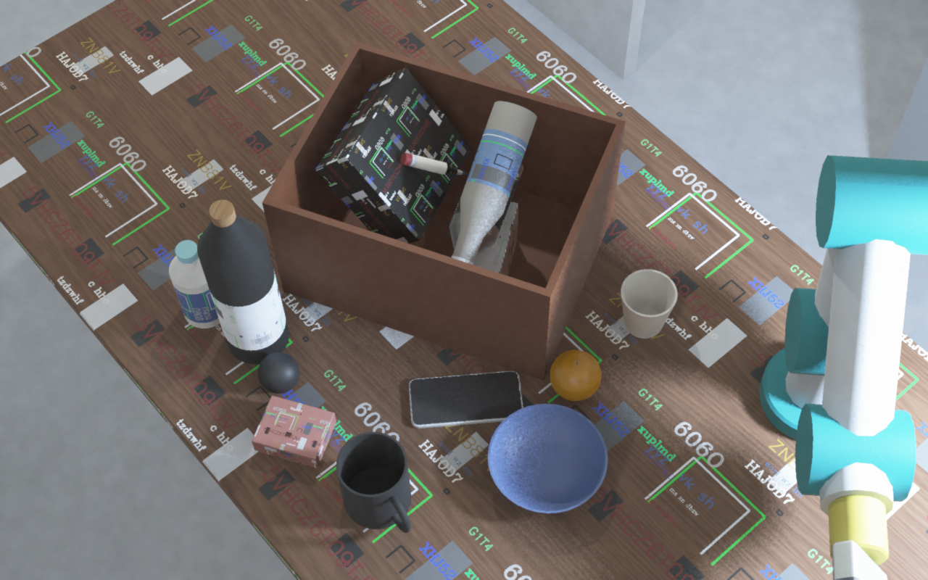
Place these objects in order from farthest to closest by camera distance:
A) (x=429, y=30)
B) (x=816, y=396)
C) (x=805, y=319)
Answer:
(x=429, y=30) > (x=816, y=396) > (x=805, y=319)

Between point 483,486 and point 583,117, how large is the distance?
0.515 m

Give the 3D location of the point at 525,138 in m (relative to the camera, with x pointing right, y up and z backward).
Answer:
(0.081, 0.200, -1.790)

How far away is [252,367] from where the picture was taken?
1.893 metres

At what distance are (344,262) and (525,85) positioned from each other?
0.514 m

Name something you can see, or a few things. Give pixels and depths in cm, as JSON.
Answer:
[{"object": "bottle", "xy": [492, 175], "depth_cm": 176.9}, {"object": "cup", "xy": [647, 301], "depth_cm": 192.4}]

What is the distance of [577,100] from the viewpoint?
7.018 ft

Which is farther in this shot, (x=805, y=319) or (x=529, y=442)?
(x=529, y=442)

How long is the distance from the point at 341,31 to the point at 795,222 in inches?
50.43

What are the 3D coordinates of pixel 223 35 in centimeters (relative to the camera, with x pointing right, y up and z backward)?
(-39.4, 41.6, -222.2)

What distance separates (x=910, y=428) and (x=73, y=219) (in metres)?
1.224

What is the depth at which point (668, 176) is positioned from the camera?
6.751 ft

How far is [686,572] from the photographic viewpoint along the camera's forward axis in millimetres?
1726

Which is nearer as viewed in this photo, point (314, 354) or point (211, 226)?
point (211, 226)

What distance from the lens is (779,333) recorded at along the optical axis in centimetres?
191.0

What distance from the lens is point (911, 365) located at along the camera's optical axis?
188.0 centimetres

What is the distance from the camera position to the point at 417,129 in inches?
73.46

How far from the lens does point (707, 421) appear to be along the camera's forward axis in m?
1.839
